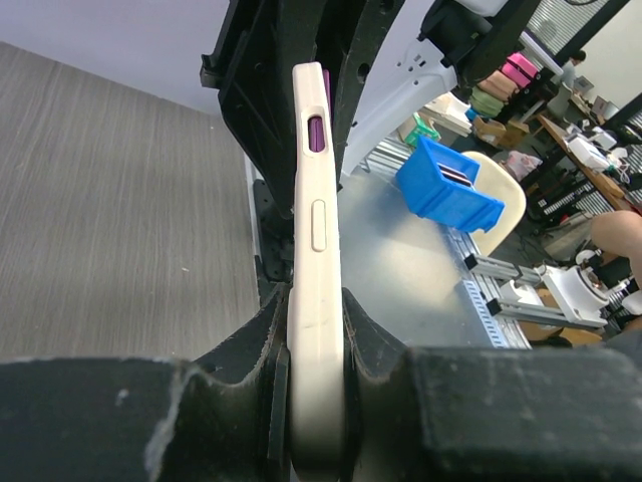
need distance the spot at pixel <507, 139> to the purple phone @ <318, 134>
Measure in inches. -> 178.4 in
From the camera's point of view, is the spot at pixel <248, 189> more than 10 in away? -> Yes
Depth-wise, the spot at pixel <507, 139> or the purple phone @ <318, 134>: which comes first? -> The purple phone @ <318, 134>
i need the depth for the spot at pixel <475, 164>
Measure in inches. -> 37.9 in
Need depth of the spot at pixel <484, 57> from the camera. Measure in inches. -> 17.2 in
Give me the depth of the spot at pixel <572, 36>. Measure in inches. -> 156.5 in
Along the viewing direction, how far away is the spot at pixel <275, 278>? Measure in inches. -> 21.3 in
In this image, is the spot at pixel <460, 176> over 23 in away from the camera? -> Yes
